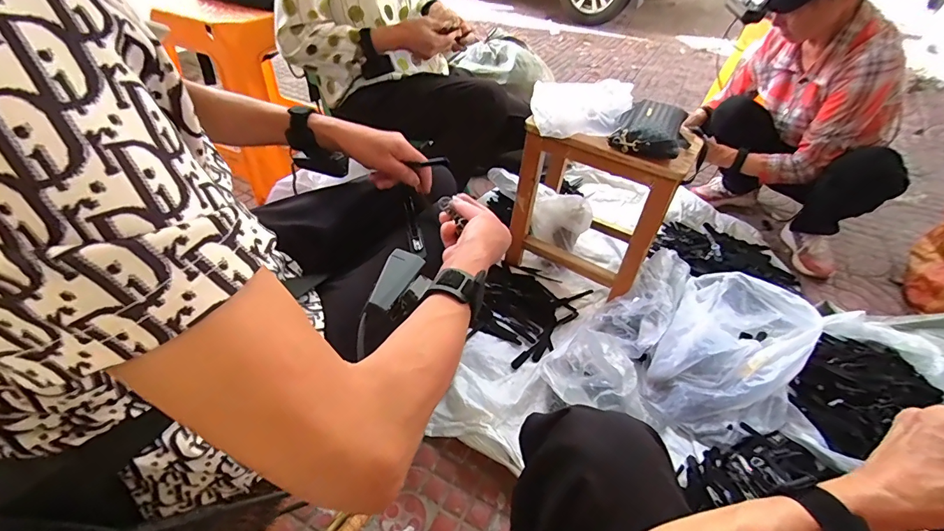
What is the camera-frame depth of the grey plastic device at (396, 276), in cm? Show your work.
Opposite edges: (411, 252), (379, 308)
True span across the view ≈ 5.4 cm
Span in the image = √((411 - 379)² + (308 - 252)²) = 64 px
Focal length ≈ 420 px
Distance from the camera = focal length · true span / span in the image = 420 · 5.4 / 64 = 35.4 cm
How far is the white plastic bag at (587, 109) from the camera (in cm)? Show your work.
Opposite edges: (530, 108), (632, 104)
True span across the view ≈ 21.2 cm
Span in the image = √((632 - 530)² + (108 - 104)²) = 102 px
Distance from the camera = focal length · true span / span in the image = 420 · 21.2 / 102 = 87.3 cm
